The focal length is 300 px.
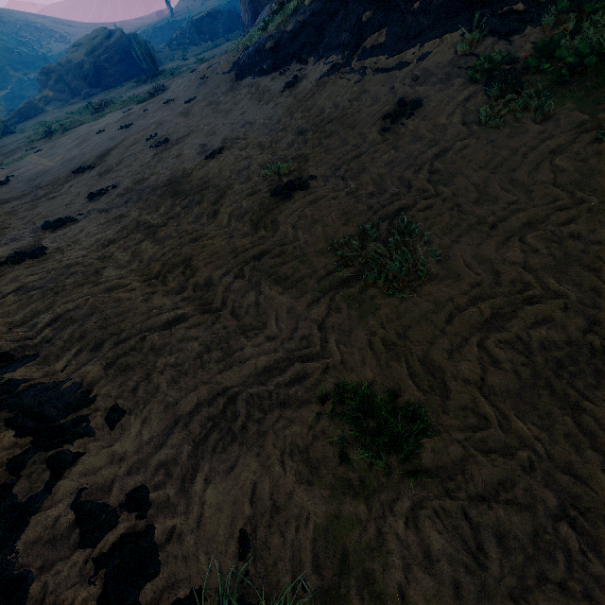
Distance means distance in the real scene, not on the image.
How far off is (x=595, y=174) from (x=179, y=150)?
9.28 meters

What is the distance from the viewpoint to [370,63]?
7.10 meters

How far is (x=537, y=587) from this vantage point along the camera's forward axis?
1357mm

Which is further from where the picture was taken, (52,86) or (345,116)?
(52,86)

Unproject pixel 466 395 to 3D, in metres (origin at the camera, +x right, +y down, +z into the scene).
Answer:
(1.15, 0.65, 2.11)

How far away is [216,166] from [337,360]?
618 centimetres

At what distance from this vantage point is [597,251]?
2711 mm

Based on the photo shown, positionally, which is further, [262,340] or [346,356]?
[262,340]

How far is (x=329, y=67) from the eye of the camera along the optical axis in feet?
27.3

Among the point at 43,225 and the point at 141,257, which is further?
the point at 43,225

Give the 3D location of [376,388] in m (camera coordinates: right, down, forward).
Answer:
(0.56, 0.66, 2.29)

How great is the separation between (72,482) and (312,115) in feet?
26.2

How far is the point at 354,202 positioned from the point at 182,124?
9851 millimetres

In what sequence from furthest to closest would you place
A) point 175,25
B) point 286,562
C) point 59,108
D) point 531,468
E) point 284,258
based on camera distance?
point 175,25, point 59,108, point 284,258, point 531,468, point 286,562

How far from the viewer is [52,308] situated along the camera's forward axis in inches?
148

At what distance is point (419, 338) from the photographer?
8.44 feet

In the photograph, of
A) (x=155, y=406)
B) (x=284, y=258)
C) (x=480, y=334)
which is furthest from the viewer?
(x=284, y=258)

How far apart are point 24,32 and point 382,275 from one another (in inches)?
4203

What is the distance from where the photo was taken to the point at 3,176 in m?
12.8

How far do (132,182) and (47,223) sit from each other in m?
2.18

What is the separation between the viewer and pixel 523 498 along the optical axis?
163 cm

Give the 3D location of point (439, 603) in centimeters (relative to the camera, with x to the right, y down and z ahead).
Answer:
(61, 134, 134)

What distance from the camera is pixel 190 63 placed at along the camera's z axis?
29266 millimetres
